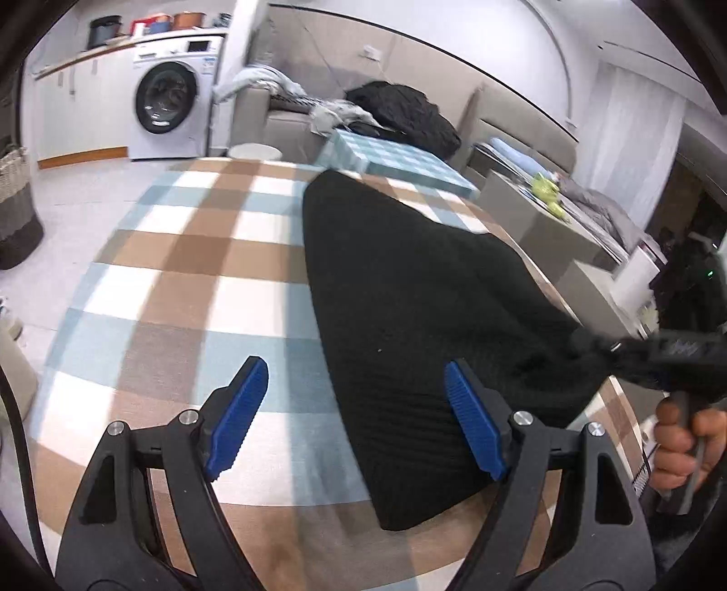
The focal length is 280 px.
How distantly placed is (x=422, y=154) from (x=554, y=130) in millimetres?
3039

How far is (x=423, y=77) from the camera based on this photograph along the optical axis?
243.8 centimetres

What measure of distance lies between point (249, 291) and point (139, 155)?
238.2 centimetres

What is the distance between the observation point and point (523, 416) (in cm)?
6.9

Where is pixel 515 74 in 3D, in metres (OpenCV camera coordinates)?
(2.076, -2.714, 2.352)

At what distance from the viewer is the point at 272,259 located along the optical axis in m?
0.32

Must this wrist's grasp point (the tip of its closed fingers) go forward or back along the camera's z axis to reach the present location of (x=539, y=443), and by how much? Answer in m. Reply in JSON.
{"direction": "back", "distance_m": 0.074}

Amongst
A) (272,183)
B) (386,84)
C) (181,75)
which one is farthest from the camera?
(386,84)

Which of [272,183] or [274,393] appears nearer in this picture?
[274,393]

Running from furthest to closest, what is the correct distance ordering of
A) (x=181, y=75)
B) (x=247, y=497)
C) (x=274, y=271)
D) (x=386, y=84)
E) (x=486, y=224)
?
(x=386, y=84) > (x=181, y=75) > (x=486, y=224) > (x=274, y=271) > (x=247, y=497)

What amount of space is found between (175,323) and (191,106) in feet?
6.95

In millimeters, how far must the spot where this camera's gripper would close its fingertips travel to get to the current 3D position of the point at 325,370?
109

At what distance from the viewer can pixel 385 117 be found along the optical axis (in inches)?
71.50

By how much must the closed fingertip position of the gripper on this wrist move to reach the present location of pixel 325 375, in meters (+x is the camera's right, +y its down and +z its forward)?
(-0.023, 0.040, 0.096)

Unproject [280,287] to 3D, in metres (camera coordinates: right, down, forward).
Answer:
(-0.078, 0.001, 0.290)

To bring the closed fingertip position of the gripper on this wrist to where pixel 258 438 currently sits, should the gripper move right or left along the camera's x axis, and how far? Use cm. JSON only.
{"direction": "left", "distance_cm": 6.8}

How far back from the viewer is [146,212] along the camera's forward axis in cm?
32.2

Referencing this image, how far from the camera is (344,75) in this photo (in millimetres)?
2234

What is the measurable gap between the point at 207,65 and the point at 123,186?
3.485 feet

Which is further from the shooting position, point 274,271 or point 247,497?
point 274,271

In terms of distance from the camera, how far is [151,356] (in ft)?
0.61

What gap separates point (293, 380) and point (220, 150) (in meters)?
2.22

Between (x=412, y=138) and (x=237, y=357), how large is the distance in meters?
2.10

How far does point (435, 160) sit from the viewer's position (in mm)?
1693

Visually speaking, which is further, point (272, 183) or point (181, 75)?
point (181, 75)

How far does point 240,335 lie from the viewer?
9.17 inches

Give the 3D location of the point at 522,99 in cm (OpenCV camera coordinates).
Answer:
(221.3, -245.5, 256.8)
